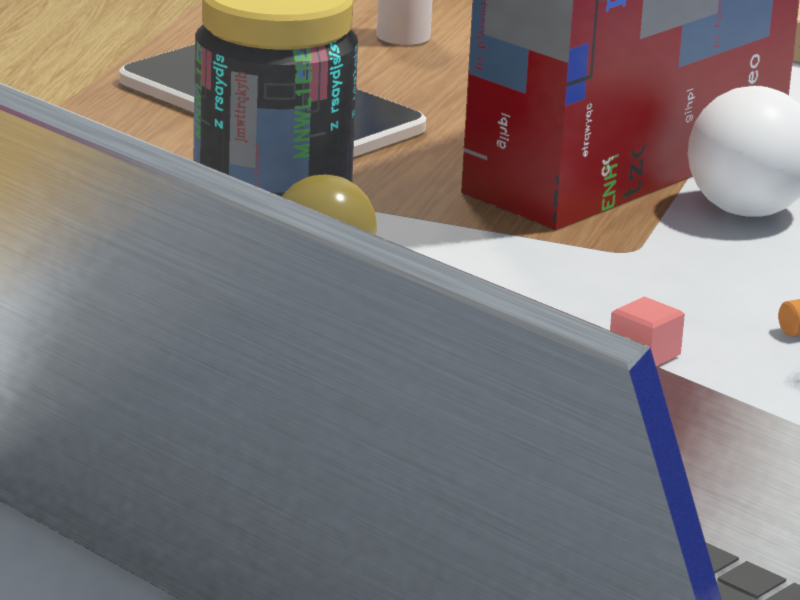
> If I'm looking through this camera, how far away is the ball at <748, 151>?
roughly 117.7 cm
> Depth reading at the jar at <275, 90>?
roughly 113.9 cm
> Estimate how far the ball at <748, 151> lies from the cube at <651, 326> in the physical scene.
roughly 15.1 cm
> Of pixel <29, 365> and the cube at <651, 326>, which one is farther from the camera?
the cube at <651, 326>
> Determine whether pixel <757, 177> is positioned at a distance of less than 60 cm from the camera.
no
